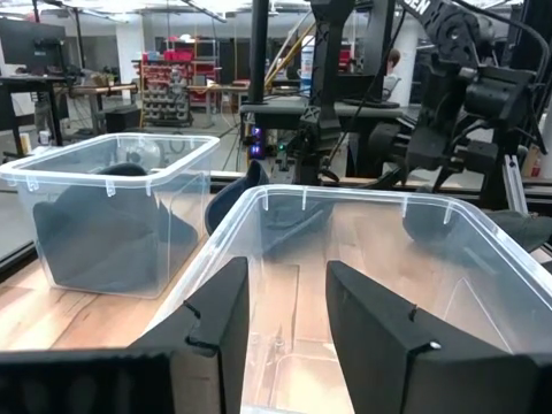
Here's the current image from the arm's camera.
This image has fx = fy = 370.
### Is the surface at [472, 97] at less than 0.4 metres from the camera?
No

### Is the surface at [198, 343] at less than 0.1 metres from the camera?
Yes

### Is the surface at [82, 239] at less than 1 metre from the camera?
Yes

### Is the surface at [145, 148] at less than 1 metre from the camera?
Yes

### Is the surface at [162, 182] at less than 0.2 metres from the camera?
No

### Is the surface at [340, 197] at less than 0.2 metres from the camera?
No

